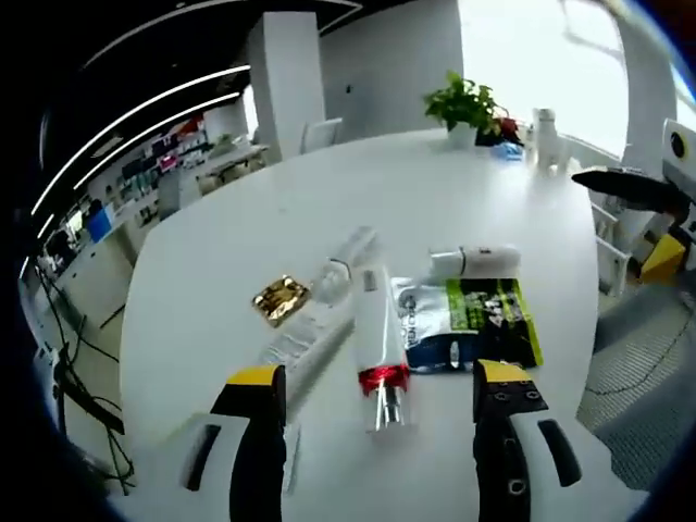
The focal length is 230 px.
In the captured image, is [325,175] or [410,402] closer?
[410,402]

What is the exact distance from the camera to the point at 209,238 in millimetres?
425

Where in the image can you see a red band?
(384,377)

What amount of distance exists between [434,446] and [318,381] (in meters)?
0.114

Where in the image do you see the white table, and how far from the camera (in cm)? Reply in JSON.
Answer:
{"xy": [359, 185], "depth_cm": 54.1}

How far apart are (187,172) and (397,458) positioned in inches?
117.30

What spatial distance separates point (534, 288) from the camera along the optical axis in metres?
0.238

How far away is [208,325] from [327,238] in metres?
0.225

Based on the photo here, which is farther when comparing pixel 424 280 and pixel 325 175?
pixel 325 175

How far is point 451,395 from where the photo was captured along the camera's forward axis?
16.3cm

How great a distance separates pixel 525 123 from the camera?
148.5 centimetres

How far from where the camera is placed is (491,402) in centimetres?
7.2

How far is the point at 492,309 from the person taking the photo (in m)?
0.219

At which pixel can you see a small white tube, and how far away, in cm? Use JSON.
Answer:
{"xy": [475, 259], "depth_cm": 25.3}

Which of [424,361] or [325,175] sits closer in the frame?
[424,361]

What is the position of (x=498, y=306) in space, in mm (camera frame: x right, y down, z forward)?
(138, 42, 221)

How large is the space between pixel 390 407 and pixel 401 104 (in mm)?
2867

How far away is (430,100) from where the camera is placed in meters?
0.830

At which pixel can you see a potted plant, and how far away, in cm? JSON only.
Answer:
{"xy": [462, 103], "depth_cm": 74.9}

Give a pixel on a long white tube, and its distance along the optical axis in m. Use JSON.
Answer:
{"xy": [308, 346], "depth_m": 0.192}

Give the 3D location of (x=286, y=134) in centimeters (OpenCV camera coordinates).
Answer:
(-96.7, -151.6, 217.8)

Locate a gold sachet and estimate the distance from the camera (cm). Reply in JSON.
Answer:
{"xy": [278, 297], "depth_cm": 26.8}

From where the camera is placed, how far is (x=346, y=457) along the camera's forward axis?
0.428 feet
